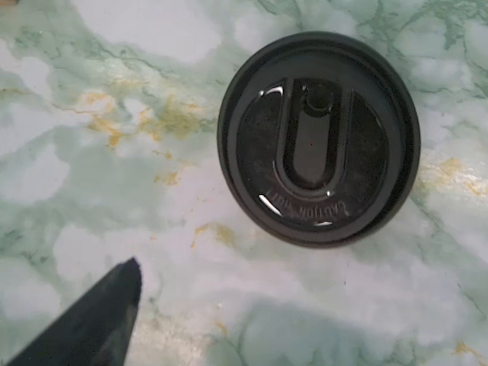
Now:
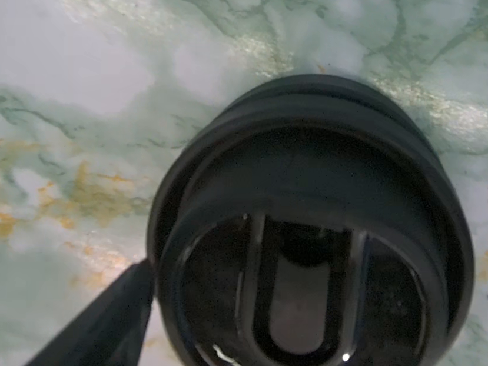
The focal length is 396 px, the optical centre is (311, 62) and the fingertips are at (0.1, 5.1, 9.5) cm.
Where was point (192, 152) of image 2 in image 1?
[247, 65]
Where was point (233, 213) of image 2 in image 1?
[275, 80]
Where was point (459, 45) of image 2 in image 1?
[418, 19]
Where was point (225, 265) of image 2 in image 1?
[267, 121]
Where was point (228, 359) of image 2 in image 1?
[264, 192]
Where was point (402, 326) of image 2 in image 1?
[372, 161]
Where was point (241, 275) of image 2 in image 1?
[277, 125]
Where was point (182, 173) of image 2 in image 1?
[241, 79]
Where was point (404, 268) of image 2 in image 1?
[373, 118]
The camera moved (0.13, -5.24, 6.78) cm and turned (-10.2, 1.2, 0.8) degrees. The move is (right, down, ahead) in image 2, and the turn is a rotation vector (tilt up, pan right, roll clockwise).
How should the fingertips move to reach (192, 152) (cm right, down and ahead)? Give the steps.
Same point in image 1: (247, 65)
Lens distortion: small
With the camera's turn undone = (247, 65) rotated by (10.2, -1.2, -0.8) degrees = (237, -5)
Shift in y = -5 - 152 = -157 px
Pixels from centre = -5 - 62 = -67 px
Depth = (focal length × move down - pixels from centre × move ahead) / shift = (396 × (-5.24) - (-67) × 6.78) / (-157) = (-2075.04 - (-454.26)) / (-157) = -1620.78 / (-157) = 10.3 cm
Right of the camera ≈ -3.1 cm
Down from the camera ≈ 2.2 cm
Offset = (right, down, depth) - fingertips = (-3.1, 2.2, 10.3) - (0.1, 5.1, 9.5) = (-3.2, -2.9, 0.8) cm
Between the fingers? no
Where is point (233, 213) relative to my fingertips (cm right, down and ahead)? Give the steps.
Same point in image 1: (275, 80)
Lens distortion: small
With the camera's turn undone = (275, 80) rotated by (10.2, -1.2, -0.8) degrees = (266, 10)
Shift in y = 10 - 213 = -203 px
Pixels from centre = 10 - 62 = -52 px
Depth = (focal length × move down - pixels from centre × move ahead) / shift = (396 × (-5.24) - (-52) × 6.78) / (-203) = (-2075.04 - (-352.56)) / (-203) = -1722.48 / (-203) = 8.5 cm
Right of the camera ≈ -1.7 cm
Down from the camera ≈ 3.1 cm
Offset = (right, down, depth) - fingertips = (-1.7, 3.1, 8.5) - (0.1, 5.1, 9.5) = (-1.8, -2.0, -1.0) cm
Between the fingers? no
